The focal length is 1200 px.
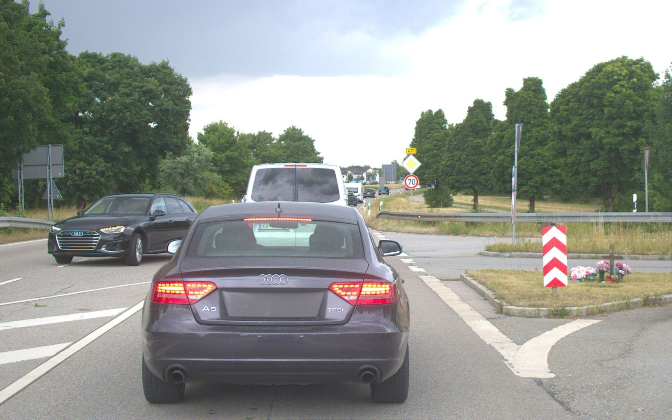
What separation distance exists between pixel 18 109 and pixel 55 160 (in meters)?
2.88

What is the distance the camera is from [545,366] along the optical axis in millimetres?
10211

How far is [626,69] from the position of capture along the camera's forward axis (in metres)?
66.9

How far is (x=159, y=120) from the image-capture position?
72897 mm

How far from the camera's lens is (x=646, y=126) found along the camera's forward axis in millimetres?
65577

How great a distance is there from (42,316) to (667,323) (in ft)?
23.6

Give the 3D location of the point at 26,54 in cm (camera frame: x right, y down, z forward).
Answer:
(-1104, -540, 4313)

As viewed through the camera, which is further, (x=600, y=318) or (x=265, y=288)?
(x=600, y=318)

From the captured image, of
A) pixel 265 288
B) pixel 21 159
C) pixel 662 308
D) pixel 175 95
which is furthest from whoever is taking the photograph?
pixel 175 95

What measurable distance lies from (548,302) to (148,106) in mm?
60051

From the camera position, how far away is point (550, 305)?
14042 mm

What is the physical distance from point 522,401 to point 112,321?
627cm

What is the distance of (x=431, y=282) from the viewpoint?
63.7 feet

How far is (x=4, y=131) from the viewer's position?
40.0 metres

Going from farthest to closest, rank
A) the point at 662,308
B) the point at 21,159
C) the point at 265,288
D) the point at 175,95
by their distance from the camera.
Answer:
the point at 175,95, the point at 21,159, the point at 662,308, the point at 265,288

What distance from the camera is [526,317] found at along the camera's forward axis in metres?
14.1

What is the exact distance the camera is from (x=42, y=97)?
136ft

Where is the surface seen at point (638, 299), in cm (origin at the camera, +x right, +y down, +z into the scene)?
(380, 116, 1496)

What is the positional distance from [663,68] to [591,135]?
539 centimetres

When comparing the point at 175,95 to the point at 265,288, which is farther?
the point at 175,95

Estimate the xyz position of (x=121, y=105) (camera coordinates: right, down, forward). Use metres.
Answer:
(-12.81, -6.00, 72.35)

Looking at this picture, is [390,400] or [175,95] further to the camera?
[175,95]

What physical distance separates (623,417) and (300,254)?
2.46m
